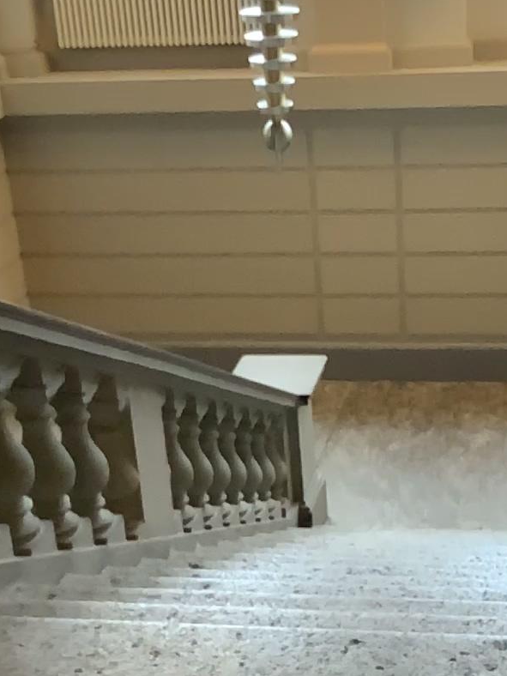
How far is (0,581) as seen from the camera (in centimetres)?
325

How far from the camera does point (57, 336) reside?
392 cm

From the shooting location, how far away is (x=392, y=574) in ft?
11.3

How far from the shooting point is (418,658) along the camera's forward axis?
2.72 m
